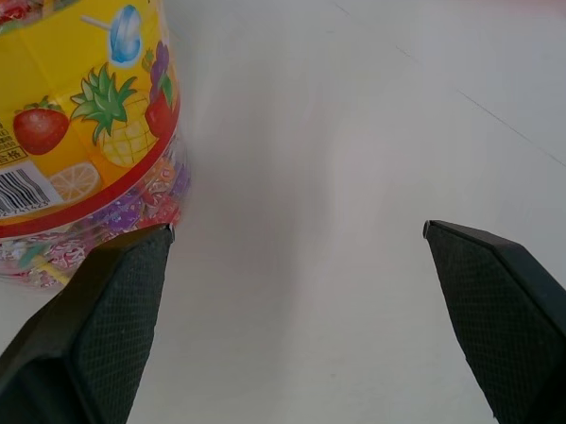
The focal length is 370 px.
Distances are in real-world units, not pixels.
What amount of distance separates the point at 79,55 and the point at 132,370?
0.08 meters

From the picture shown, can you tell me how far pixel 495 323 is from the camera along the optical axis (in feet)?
0.23

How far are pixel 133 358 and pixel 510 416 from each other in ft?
0.23

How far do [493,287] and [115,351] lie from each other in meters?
0.07

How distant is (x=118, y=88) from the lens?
4.49 inches

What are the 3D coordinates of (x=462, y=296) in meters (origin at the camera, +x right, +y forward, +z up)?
(0.040, 0.083, -0.019)

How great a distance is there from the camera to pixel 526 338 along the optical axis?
2.49 inches

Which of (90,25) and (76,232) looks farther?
(76,232)

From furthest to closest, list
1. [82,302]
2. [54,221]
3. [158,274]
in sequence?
1. [54,221]
2. [158,274]
3. [82,302]

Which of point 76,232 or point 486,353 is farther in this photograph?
point 76,232

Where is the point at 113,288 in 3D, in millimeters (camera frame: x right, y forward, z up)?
(-30, 67, -14)

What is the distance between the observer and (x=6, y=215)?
119mm

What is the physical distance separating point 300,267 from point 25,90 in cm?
14.8

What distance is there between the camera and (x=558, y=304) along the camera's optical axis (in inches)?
2.44

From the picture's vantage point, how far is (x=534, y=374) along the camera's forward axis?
62 millimetres

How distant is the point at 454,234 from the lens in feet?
0.29

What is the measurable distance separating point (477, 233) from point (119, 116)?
10.9 cm

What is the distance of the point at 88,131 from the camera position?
0.11 m

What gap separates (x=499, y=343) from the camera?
0.229 ft

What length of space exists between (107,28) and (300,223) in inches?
5.68

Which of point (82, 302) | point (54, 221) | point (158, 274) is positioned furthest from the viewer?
point (54, 221)

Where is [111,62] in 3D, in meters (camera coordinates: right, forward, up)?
(-0.050, 0.108, 0.044)

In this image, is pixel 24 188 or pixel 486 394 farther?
pixel 24 188
